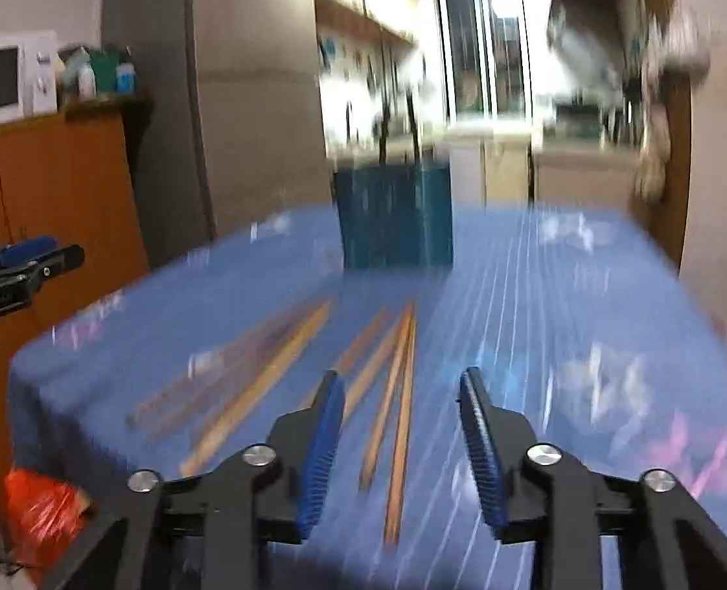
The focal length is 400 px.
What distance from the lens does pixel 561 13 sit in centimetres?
163.9

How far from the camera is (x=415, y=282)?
459 mm

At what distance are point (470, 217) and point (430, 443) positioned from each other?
21.74 inches

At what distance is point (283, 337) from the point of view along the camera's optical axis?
368 millimetres

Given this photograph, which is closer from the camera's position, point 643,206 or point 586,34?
point 643,206

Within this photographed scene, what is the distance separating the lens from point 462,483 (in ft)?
0.627

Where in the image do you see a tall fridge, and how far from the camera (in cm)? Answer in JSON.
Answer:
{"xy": [232, 79], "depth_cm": 94.4}

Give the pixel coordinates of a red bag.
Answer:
[38,507]

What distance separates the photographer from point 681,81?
2.843ft

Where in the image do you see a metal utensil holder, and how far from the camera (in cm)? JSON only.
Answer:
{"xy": [394, 215], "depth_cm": 46.7}

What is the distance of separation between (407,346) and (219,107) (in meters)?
0.909

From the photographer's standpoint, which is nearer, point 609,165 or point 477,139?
point 609,165

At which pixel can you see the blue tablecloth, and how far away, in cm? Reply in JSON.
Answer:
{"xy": [563, 300], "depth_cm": 36.5}

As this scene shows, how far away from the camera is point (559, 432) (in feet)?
0.689

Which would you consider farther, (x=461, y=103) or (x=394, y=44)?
(x=461, y=103)

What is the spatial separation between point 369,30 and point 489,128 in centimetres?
127.6

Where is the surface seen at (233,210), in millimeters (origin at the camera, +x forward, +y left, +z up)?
(1042, 359, 228)

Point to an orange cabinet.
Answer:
[45,196]

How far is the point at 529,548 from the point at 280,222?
815 mm

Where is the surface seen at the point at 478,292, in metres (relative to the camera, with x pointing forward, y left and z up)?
(0.409, -0.121, 0.002)

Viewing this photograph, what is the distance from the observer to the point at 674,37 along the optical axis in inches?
30.49

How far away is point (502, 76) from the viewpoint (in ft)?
9.819
